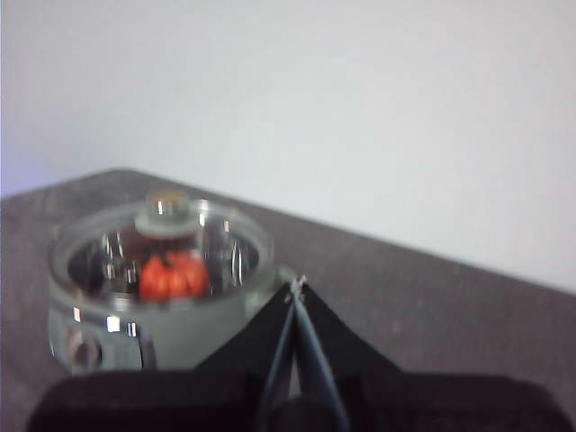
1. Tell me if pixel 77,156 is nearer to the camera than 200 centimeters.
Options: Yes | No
Yes
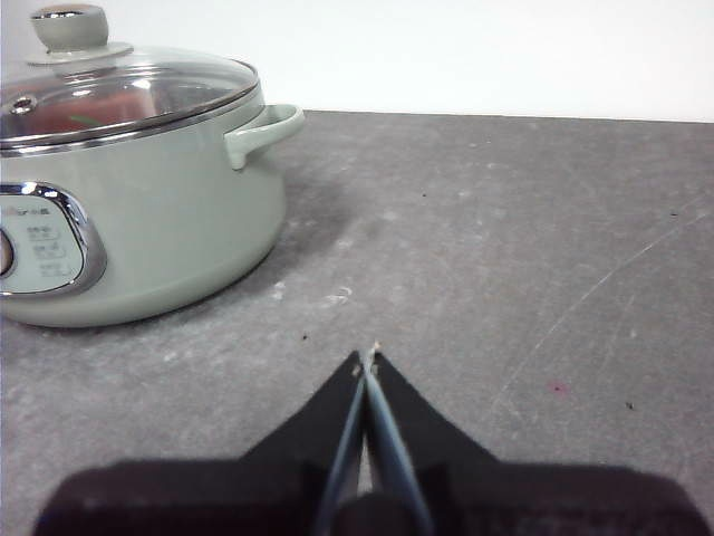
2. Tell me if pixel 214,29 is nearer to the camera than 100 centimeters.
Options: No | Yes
Yes
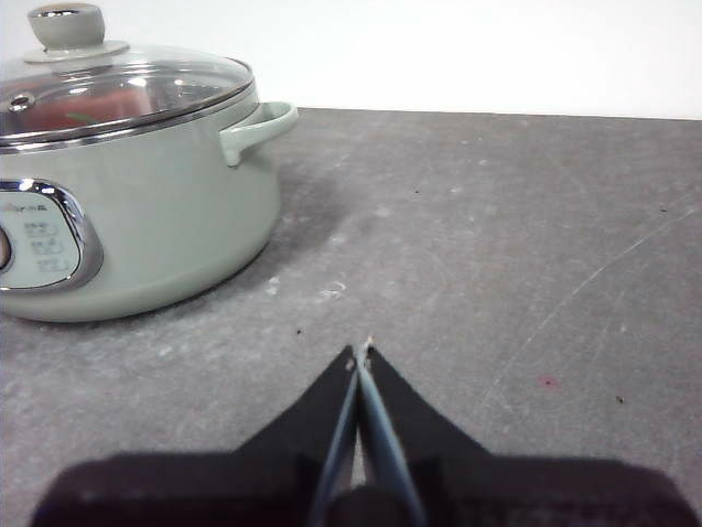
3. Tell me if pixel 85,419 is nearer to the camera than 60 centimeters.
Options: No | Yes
Yes
